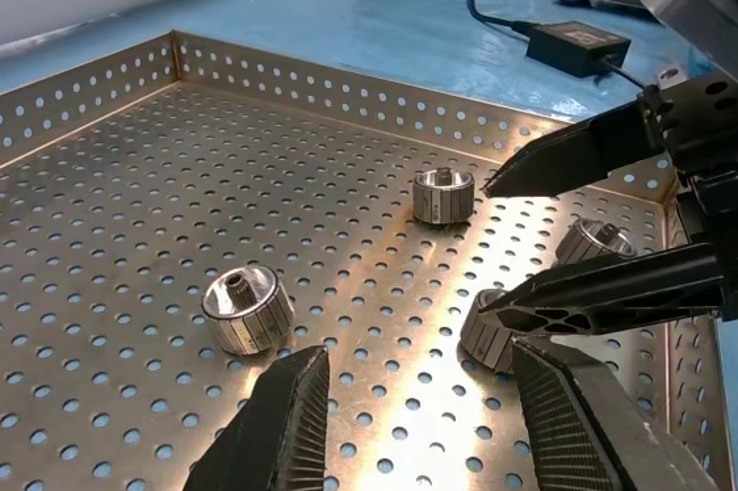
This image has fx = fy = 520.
[INFO] estimated width of the metal roller at (247, 307): 3.4 cm
[INFO] the metal roller at (247, 307) range from camera: 22.3 cm
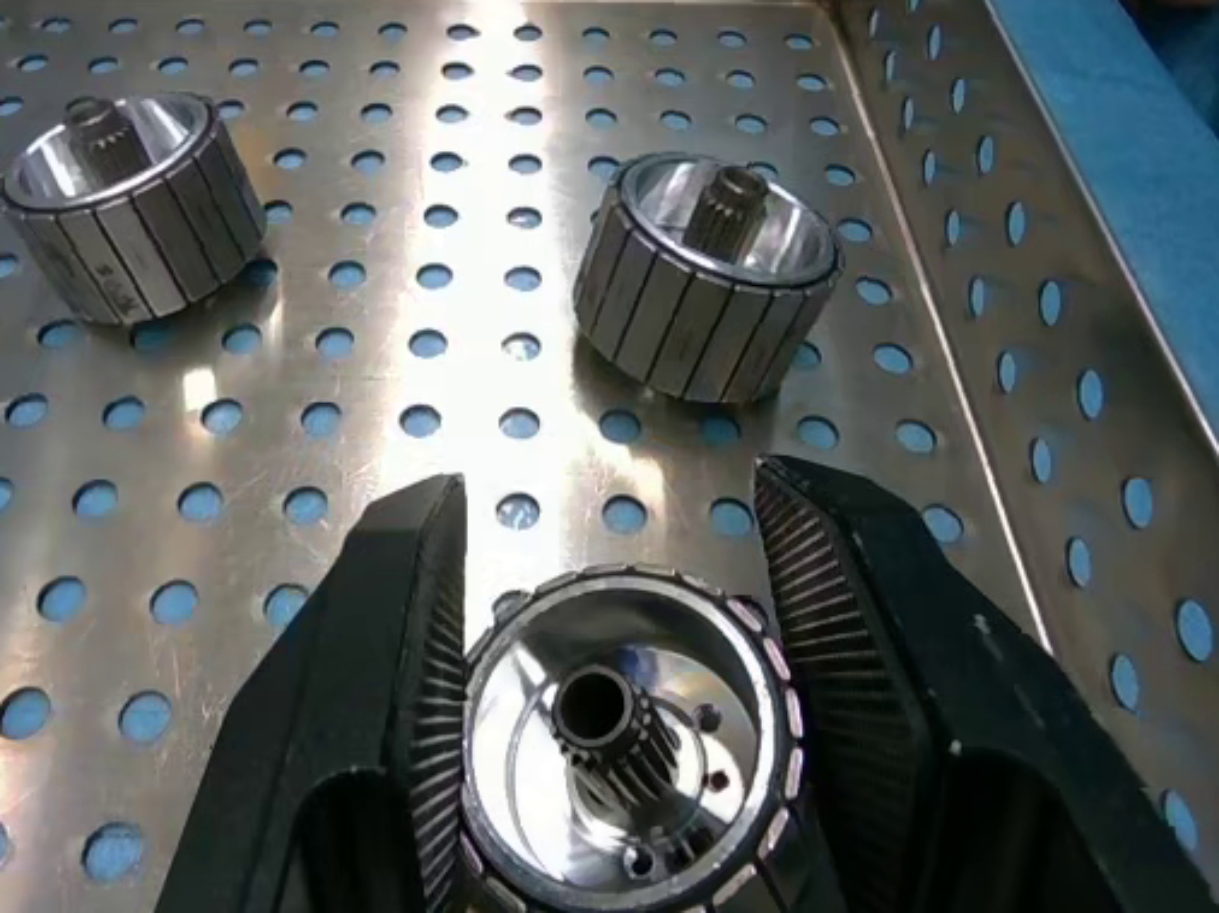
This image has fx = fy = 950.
[INFO] the metal roller at (131, 205) range from camera: 15.3 cm
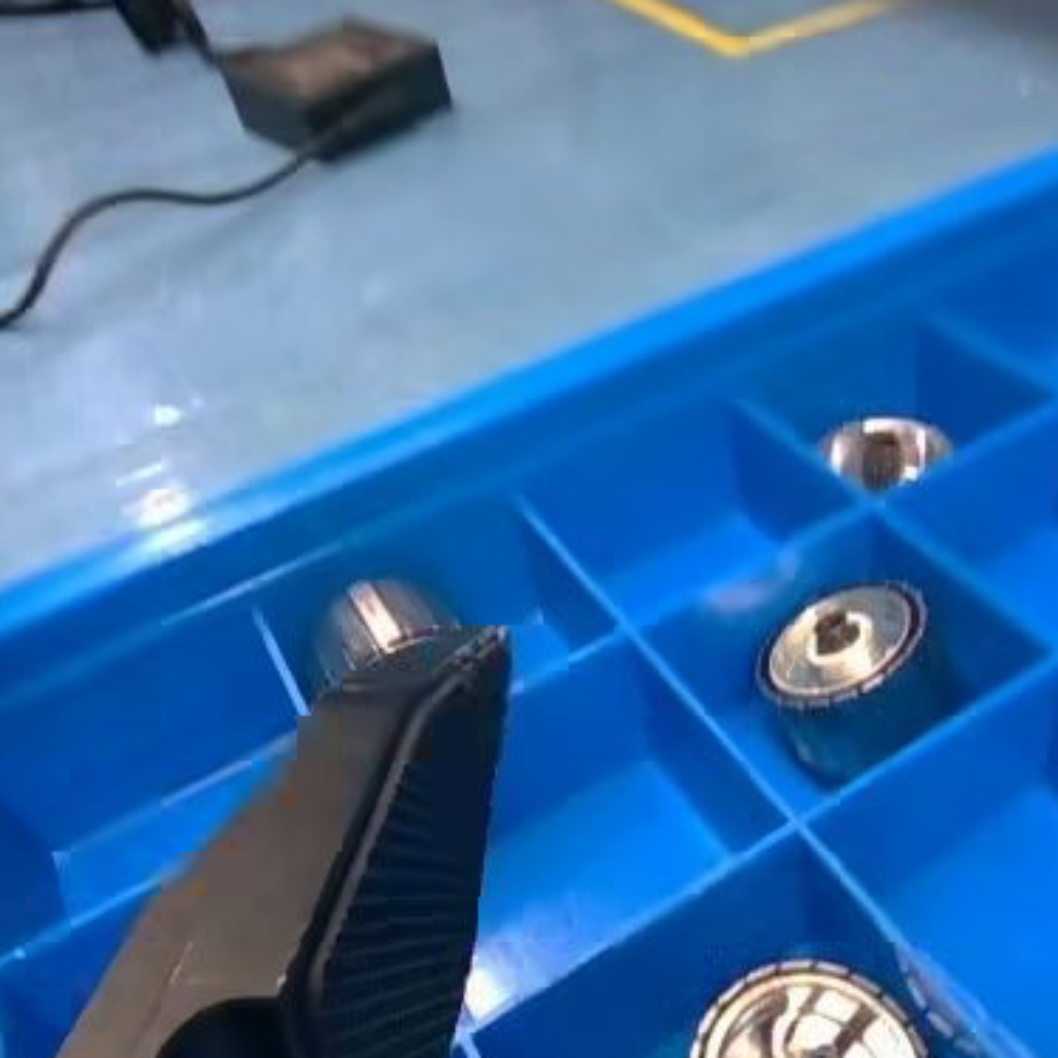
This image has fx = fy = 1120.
[INFO] the blue tray at (1022, 309) range from camera: 29.2 cm
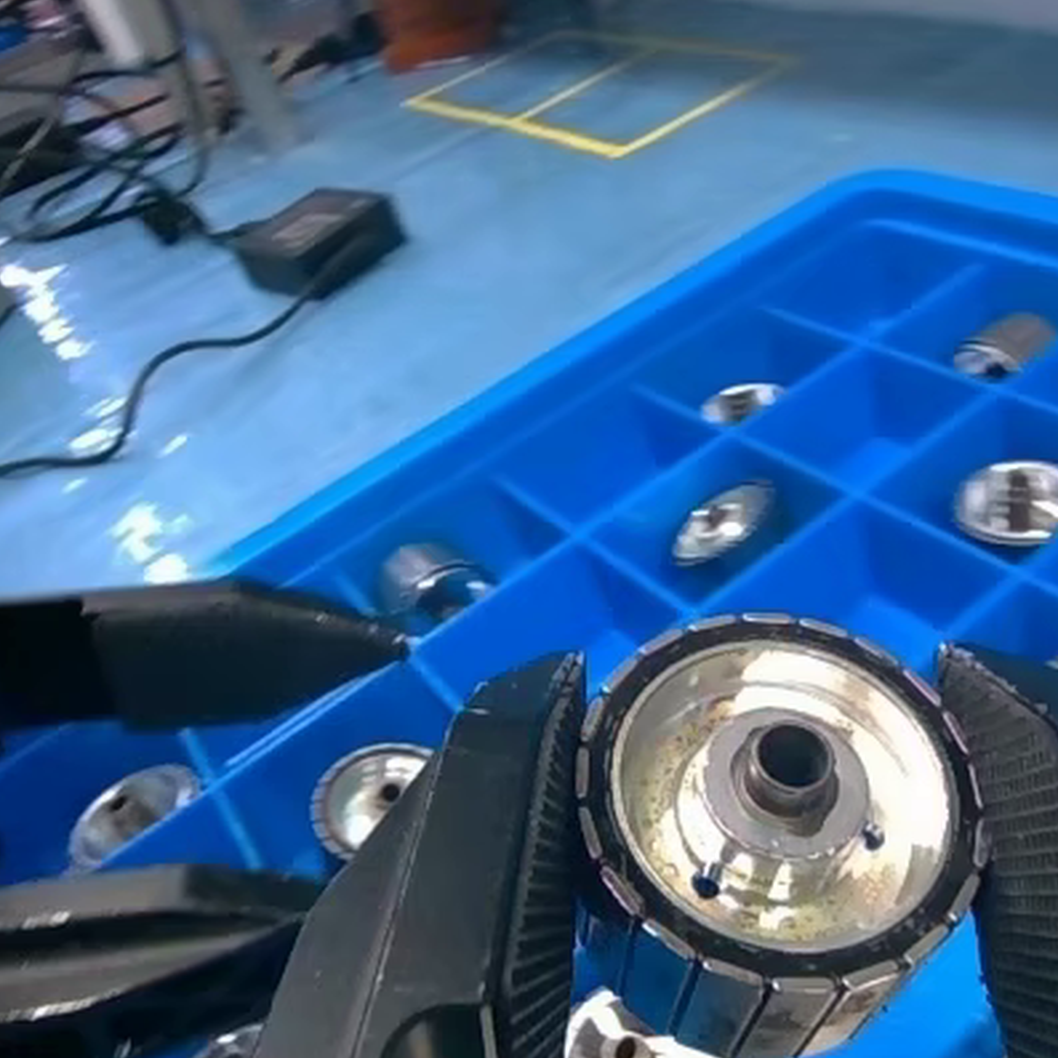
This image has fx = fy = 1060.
[INFO] the black adapter at (331, 233) range from camera: 55.5 cm
